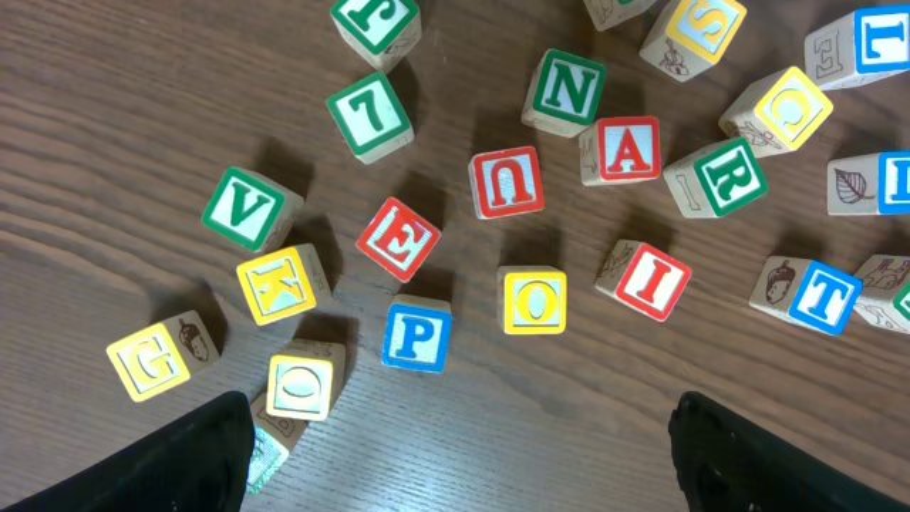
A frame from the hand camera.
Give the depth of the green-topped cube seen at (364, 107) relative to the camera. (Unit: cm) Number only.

20.9

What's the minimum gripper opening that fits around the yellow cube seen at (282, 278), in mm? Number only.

37

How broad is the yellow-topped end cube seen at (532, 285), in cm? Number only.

3.1

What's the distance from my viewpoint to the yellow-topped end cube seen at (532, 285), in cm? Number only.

21.8

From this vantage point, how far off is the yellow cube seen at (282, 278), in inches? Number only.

8.4

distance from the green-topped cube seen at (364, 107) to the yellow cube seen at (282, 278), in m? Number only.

0.087

